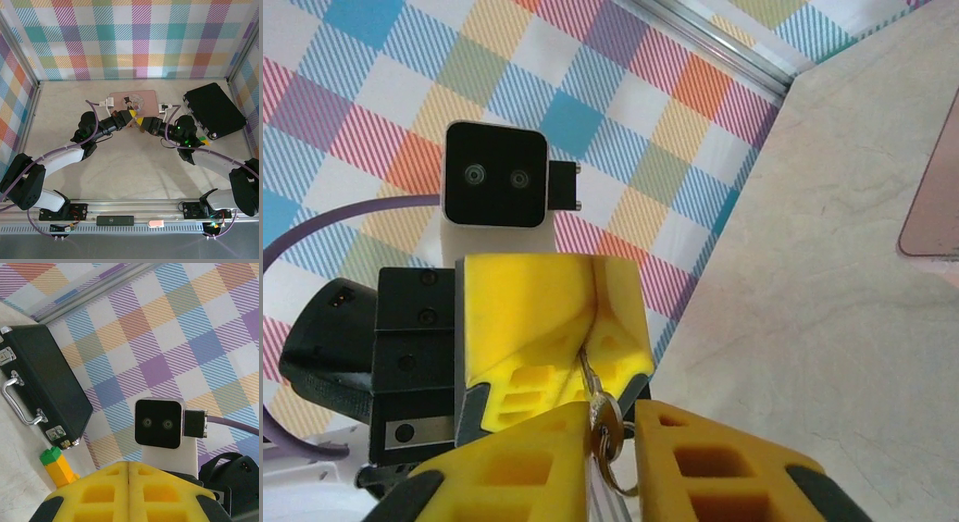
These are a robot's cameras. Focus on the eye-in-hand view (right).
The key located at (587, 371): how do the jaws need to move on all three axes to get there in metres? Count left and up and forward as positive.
(+0.006, +0.005, +0.011)

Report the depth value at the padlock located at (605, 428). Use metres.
0.089

